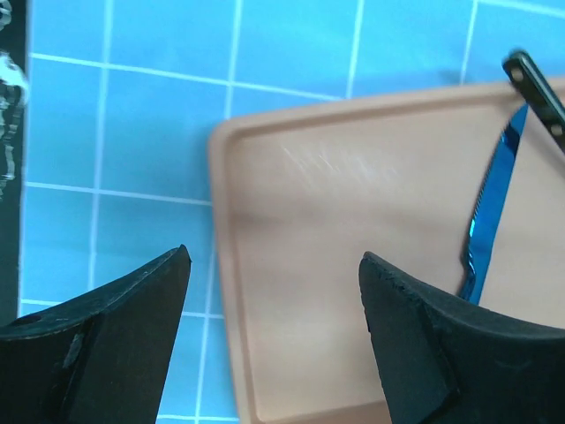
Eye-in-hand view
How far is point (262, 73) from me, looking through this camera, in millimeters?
About 231 millimeters from the camera.

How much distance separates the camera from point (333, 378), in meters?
0.248 meters, roughly.

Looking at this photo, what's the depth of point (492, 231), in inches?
Close to 9.6 inches.

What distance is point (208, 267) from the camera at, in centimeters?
About 24.5 centimeters from the camera.

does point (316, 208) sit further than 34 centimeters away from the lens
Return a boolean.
false

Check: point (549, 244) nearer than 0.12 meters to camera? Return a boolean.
false

